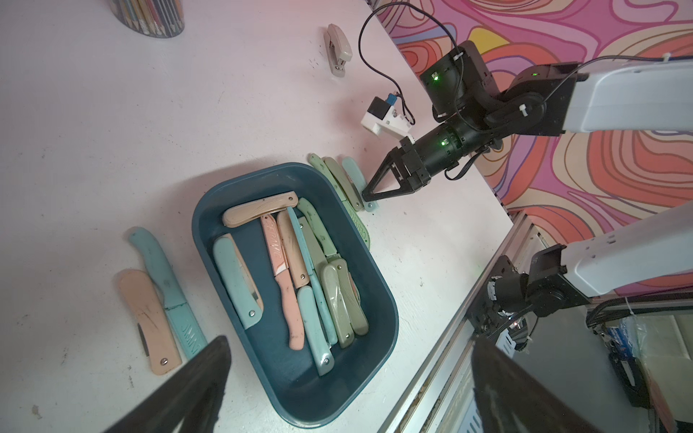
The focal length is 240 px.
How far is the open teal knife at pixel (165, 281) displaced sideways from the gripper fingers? Maybe 181 mm to the left.
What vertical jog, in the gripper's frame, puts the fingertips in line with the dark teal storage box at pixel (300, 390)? In the gripper's frame, the vertical correction needed to align with the dark teal storage box at pixel (300, 390) is 191 mm down.
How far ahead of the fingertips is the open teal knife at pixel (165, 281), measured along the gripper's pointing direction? 124 mm.
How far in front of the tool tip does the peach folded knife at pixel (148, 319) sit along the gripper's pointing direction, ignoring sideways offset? The peach folded knife at pixel (148, 319) is 98 mm ahead.
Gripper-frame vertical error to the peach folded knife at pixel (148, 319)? The up/down offset of the peach folded knife at pixel (148, 319) from the tool axis, in the gripper's own frame, is 98 mm down.
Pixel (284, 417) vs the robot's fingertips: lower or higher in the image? Pixel (284, 417) is lower in the image.
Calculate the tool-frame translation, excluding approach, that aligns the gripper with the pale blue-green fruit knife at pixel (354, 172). The sideways and vertical offset from the gripper's axis to the pale blue-green fruit knife at pixel (354, 172) is 13 mm to the right and 40 mm down.
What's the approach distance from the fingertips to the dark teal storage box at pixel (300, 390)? Close to 90 mm.
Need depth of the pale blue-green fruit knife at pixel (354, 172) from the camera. Maybe 411 mm.
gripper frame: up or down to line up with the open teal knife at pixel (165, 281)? In the gripper frame, pointing straight at the open teal knife at pixel (165, 281) requires the gripper to move down.
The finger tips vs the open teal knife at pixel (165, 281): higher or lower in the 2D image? The finger tips are lower in the 2D image.
